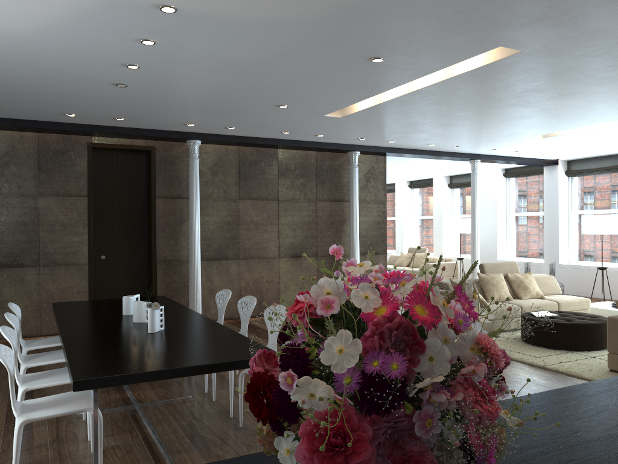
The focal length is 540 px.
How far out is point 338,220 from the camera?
987 cm

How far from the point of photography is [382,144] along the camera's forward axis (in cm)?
949

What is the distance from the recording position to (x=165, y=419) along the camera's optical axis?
168 inches

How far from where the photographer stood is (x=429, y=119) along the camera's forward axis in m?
7.34

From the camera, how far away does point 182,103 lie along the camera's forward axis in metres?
6.31

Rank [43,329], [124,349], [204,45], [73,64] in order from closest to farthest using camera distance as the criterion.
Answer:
[124,349] → [204,45] → [73,64] → [43,329]

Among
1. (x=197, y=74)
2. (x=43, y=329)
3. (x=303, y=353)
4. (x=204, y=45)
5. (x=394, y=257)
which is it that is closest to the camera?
(x=303, y=353)

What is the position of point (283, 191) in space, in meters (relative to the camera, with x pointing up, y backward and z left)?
(0.70, -9.36, 0.44)

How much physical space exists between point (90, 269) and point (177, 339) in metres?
4.72

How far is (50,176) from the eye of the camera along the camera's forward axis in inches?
302

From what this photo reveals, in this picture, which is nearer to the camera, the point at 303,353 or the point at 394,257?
the point at 303,353

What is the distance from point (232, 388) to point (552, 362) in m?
3.68

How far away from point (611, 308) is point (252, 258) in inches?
233

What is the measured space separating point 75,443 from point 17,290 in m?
4.44

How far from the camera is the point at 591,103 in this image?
21.2ft

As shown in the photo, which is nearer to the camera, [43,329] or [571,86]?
[571,86]

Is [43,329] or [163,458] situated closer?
[163,458]

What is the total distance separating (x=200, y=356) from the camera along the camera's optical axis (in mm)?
3315

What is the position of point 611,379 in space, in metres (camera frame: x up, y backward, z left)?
(-0.56, -2.03, -1.15)

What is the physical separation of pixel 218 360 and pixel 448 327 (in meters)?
2.38

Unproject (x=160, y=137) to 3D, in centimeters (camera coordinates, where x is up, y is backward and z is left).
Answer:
(142, -802, 222)

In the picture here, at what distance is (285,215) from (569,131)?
4.83 meters

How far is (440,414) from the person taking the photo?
0.88 m
